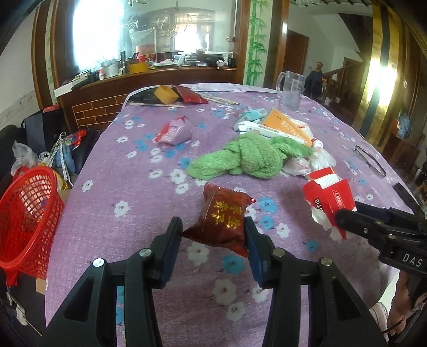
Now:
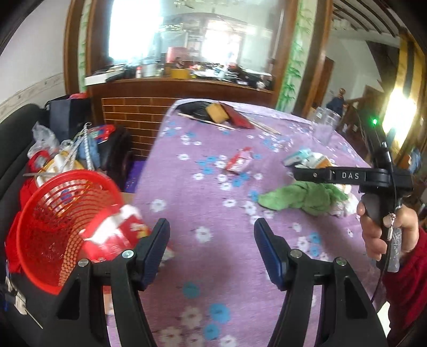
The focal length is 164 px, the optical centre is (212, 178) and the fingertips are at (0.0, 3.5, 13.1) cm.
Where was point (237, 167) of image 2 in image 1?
[167, 136]
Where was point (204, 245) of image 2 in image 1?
[120, 219]
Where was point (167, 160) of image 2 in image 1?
[106, 145]
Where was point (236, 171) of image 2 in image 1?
[168, 142]
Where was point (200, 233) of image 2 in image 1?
[119, 207]
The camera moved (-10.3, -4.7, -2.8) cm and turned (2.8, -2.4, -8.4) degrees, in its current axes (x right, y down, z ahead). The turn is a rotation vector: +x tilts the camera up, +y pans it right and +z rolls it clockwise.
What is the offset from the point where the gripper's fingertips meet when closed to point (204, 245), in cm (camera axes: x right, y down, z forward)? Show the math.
Same point in image 1: (120, 219)
Lens distortion: too large to triangulate
Depth ≈ 20.7 cm
Right of the camera ≈ -1.0 cm
Down from the camera ≈ 9.0 cm
Offset = (right, down, depth) − fingertips = (-1.0, 9.0, 20.7) − (0.0, 3.5, 13.1) = (-1.0, 5.5, 7.6) cm
Would the fingertips close on that exact spot? no
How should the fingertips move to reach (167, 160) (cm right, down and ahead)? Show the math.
Same point in image 1: (106, 145)
Lens distortion: too large to triangulate
Depth ≈ 32.6 cm
Right of the camera ≈ -9.1 cm
Down from the camera ≈ -3.7 cm
Offset = (right, down, depth) − fingertips = (-9.1, -3.7, 32.6) − (0.0, 3.5, 13.1) = (-9.1, -7.2, 19.5) cm
Would the fingertips close on that exact spot? no
